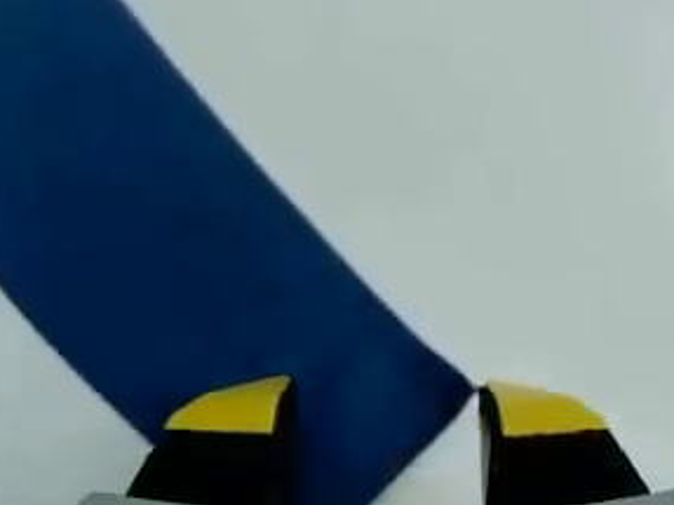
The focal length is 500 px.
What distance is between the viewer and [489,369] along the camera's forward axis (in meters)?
0.172

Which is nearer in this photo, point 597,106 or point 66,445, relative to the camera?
point 66,445

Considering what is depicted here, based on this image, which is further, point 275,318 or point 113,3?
point 113,3

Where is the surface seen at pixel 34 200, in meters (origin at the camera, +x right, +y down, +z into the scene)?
(-0.109, -0.014, 0.155)

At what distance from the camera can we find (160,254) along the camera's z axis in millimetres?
160

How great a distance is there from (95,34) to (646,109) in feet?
1.119

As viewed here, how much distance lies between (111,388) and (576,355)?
0.169 m

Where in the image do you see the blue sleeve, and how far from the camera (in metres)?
(151, 226), 0.164 metres

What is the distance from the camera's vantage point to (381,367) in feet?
0.527

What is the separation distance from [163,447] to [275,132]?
5.57 inches

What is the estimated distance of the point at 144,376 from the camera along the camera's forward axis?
0.141 meters

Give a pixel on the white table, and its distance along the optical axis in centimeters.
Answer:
(515, 50), 27.4 centimeters

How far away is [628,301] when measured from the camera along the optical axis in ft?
0.663

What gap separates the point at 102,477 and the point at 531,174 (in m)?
0.217

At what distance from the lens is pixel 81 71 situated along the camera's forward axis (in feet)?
0.605

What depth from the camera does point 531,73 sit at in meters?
0.265

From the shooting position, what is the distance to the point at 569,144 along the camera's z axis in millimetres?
244

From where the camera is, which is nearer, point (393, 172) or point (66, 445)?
point (66, 445)

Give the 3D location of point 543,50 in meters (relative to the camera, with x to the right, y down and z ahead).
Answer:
(0.133, -0.128, 0.283)
